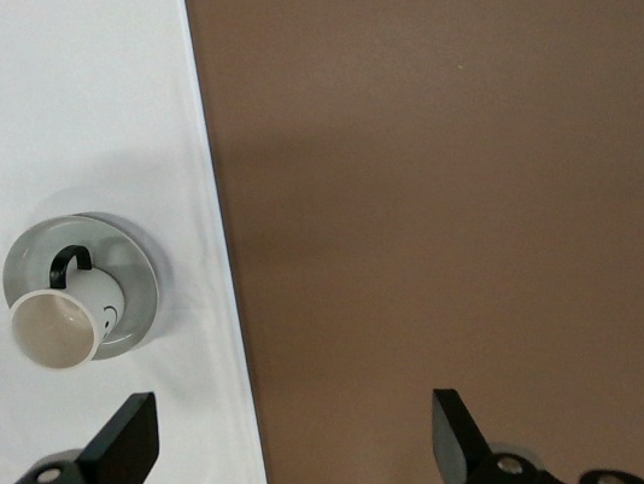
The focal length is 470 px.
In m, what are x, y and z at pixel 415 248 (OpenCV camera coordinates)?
(0.111, 0.007, 0.553)

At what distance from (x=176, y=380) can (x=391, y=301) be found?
0.964ft

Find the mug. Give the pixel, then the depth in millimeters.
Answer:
(56, 326), 523 millimeters

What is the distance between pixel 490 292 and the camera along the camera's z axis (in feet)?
1.855

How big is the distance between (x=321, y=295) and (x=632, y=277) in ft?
1.232

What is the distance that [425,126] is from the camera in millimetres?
514

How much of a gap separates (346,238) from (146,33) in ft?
1.031

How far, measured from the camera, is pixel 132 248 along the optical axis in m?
0.554

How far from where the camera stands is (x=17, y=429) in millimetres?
630

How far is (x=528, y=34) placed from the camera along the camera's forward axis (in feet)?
1.587

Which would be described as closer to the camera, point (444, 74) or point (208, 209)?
point (444, 74)

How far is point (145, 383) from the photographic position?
1.995 ft

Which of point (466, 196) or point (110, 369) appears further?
point (110, 369)

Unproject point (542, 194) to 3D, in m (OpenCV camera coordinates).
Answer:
(0.253, -0.054, 0.531)

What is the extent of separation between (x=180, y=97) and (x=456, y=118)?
30.6 centimetres

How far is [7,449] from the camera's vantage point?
2.098 ft

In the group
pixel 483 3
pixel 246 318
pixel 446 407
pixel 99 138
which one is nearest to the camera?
pixel 446 407

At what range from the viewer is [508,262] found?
0.555 metres

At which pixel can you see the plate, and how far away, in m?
(136, 281), 0.564 m
